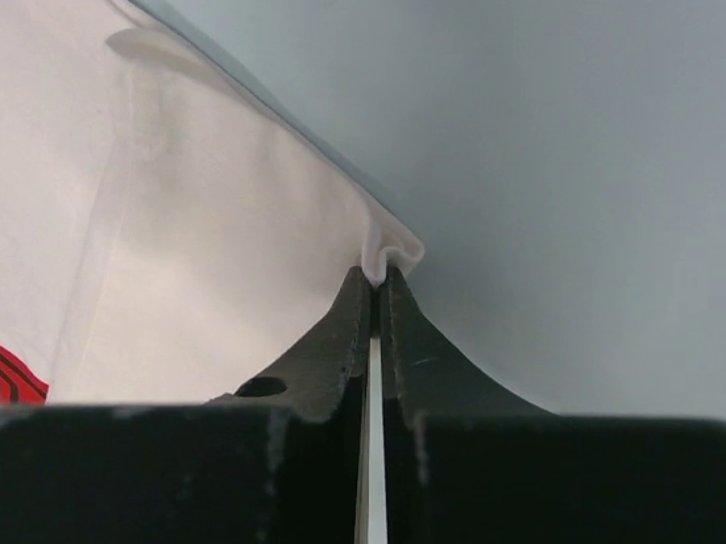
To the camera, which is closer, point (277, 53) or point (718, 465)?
point (718, 465)

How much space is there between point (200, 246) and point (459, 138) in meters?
0.111

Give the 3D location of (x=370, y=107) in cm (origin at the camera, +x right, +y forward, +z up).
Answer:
(0.2, 12.1, 3.8)

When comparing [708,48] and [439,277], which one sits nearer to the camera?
[708,48]

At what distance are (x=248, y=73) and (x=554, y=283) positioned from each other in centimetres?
9.1

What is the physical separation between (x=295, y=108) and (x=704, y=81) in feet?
0.286

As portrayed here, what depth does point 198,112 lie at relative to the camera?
6.47 inches

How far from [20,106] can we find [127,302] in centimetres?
8.3

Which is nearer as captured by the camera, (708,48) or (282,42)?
(708,48)

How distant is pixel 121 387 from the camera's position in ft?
0.783

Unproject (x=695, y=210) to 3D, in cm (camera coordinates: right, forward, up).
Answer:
(6.7, 10.2, 1.3)

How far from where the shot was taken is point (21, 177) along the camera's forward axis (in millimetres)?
211

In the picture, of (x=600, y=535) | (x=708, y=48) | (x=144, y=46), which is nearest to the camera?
(x=600, y=535)

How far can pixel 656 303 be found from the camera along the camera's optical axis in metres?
0.111

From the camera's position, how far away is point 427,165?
12.1 centimetres

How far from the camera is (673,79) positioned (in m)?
0.095

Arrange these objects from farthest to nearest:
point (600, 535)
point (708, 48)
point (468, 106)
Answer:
point (468, 106) > point (708, 48) > point (600, 535)

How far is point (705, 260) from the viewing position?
0.342 ft

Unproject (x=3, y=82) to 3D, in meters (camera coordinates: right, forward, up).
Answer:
(-0.127, 0.186, 0.067)

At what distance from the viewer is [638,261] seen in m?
0.110

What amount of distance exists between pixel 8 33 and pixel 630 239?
197 mm

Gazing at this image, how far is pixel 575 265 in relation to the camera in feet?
0.379

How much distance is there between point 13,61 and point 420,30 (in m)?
0.150
